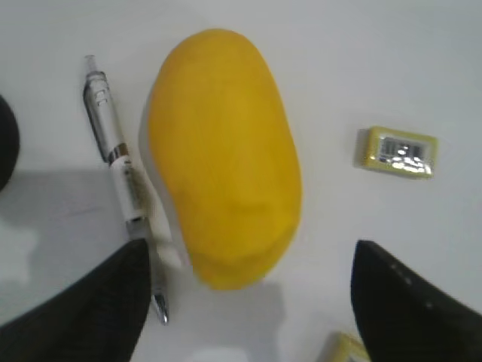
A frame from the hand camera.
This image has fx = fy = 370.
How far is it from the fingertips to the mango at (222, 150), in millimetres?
52 mm.
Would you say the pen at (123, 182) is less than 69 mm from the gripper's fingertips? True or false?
False.
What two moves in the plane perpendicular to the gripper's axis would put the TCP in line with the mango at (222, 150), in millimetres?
Left 10 mm, then up 24 mm.
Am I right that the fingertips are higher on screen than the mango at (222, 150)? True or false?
False.
